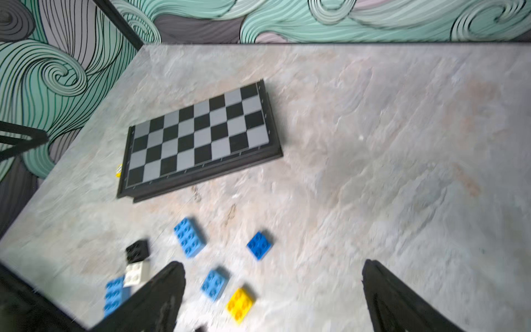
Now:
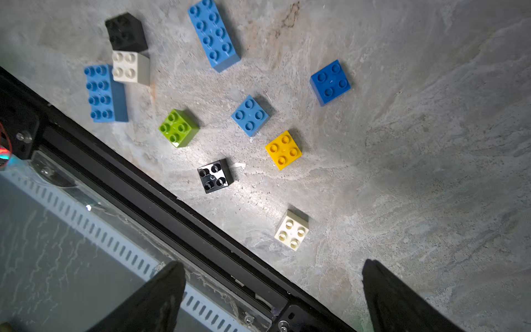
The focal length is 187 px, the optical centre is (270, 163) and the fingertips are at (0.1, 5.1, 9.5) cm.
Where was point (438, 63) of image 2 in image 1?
[320, 212]
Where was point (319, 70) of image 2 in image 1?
[251, 239]
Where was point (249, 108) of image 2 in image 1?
[211, 278]
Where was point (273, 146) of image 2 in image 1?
[230, 304]
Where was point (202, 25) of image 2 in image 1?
[180, 234]
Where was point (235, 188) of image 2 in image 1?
out of view
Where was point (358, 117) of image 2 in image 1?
[286, 261]
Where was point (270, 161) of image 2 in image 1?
[234, 318]
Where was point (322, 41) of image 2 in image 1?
[251, 220]
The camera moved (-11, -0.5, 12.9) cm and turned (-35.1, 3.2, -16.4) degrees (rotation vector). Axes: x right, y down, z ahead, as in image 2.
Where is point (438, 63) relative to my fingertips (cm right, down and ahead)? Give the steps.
In image 1: (320, 212)
Lens distortion: small
Corrected for the turn = (320, 212) rotated by (35.1, -3.2, 16.4) degrees = (310, 106)
Disparity in x = 310 - 438 = -128 px
Pixels from centre = 310 - 270 = 40 px
Depth = (focal length × move right - pixels from centre × move ahead) / disparity = (187 × (-11) - 40 × 12.9) / (-128) = (-2057 - 516) / (-128) = -2573 / (-128) = 20.1 cm
Right of the camera ≈ 18.1 cm
Down from the camera ≈ -10.1 cm
From the fingertips = (right, down, depth) - fingertips = (18.1, -10.1, 20.1) - (0.1, 5.1, 9.5) = (18.0, -15.2, 10.6) cm
Between the fingers? no
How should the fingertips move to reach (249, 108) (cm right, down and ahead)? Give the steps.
In image 1: (211, 278)
Lens distortion: small
Corrected for the turn = (211, 278) rotated by (35.1, -3.2, 16.4) degrees = (196, 134)
Disparity in x = 196 - 249 = -53 px
Pixels from centre = 196 - 270 = -74 px
Depth = (focal length × move right - pixels from centre × move ahead) / disparity = (187 × (-11) - (-74) × 12.9) / (-53) = (-2057 - (-954.6)) / (-53) = -1102.4 / (-53) = 20.8 cm
Right of the camera ≈ -2.3 cm
Down from the camera ≈ -5.8 cm
From the fingertips = (right, down, depth) - fingertips = (-2.3, -5.8, 20.8) - (0.1, 5.1, 9.5) = (-2.4, -10.9, 11.3) cm
Between the fingers? no
